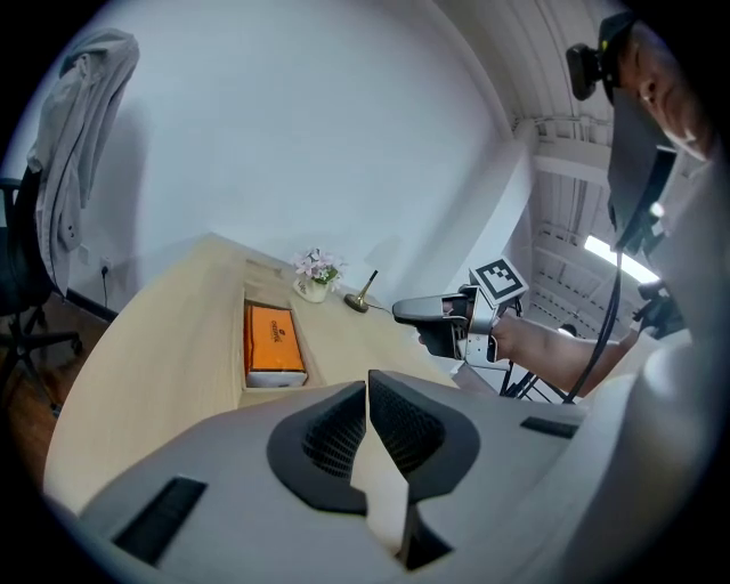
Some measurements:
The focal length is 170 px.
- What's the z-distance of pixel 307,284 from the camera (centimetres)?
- 57.7 centimetres from the camera.
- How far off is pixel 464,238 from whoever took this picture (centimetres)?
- About 114.3 centimetres from the camera.
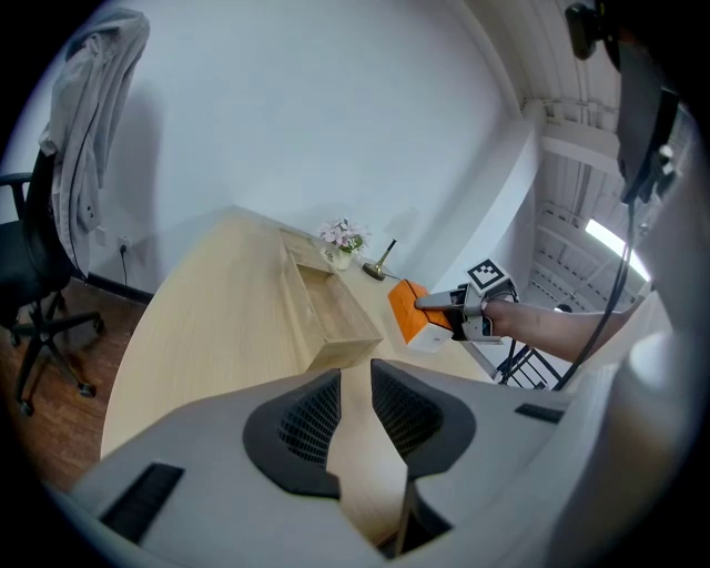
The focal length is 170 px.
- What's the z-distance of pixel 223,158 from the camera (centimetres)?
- 47.2 centimetres from the camera.
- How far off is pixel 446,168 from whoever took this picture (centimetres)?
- About 93.4 centimetres from the camera.
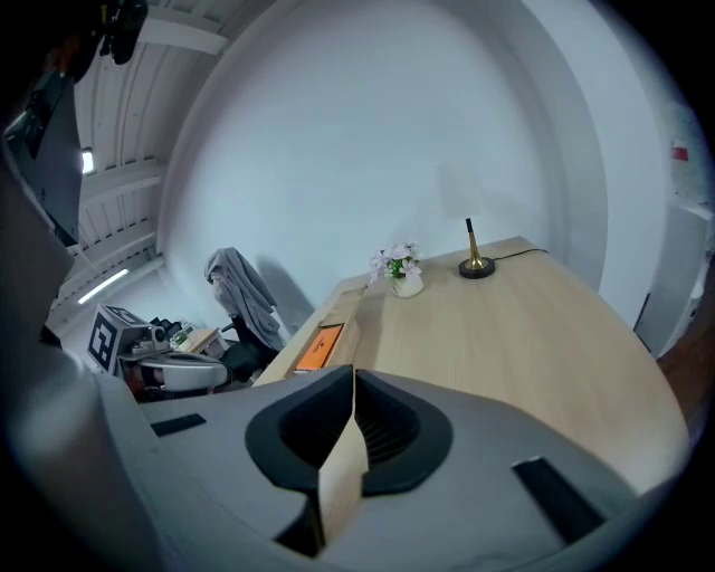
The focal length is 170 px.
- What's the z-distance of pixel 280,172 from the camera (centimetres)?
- 86.0 centimetres from the camera.
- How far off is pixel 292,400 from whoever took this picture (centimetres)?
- About 6.0 centimetres from the camera.
